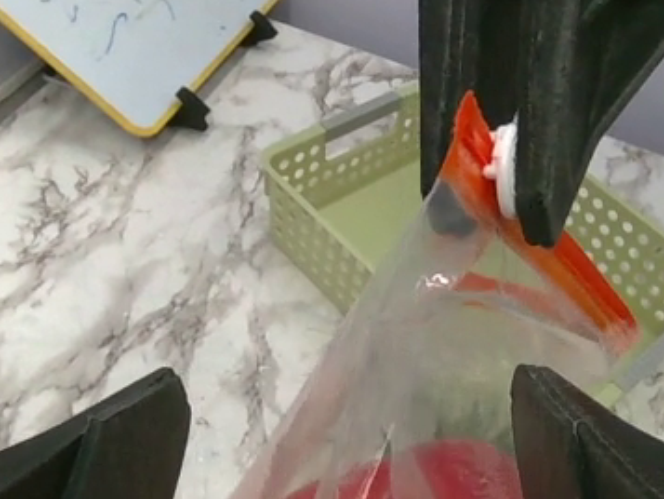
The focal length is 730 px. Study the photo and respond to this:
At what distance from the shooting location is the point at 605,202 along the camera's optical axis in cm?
56.1

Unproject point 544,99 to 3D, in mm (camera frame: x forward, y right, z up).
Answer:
(115, 34, 24)

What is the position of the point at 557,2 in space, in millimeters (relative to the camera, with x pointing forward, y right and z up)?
(114, 35, 39)

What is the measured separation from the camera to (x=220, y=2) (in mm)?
731

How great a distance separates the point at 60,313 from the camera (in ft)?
1.731

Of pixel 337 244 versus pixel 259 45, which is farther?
pixel 259 45

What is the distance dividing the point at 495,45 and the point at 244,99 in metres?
0.601

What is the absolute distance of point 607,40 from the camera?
14.4 centimetres

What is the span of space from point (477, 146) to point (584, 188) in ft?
1.604

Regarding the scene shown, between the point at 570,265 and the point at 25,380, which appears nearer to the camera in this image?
the point at 570,265

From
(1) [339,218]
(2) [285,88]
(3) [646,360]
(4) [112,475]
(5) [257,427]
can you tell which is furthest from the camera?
(2) [285,88]

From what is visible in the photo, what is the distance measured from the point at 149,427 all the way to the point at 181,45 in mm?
603

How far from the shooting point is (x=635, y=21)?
149 millimetres

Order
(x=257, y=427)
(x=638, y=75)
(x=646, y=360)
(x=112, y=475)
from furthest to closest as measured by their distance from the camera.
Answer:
1. (x=257, y=427)
2. (x=646, y=360)
3. (x=638, y=75)
4. (x=112, y=475)

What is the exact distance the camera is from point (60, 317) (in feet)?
1.723

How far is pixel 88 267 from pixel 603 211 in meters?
0.398

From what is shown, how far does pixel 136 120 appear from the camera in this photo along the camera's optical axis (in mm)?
618

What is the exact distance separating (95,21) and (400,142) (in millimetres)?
274

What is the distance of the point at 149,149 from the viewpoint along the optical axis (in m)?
0.648

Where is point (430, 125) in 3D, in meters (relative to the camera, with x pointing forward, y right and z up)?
(0.125, 0.017, 0.021)

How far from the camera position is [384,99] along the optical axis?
59.6 cm

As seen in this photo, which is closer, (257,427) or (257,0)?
(257,427)

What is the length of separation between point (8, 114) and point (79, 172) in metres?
0.098
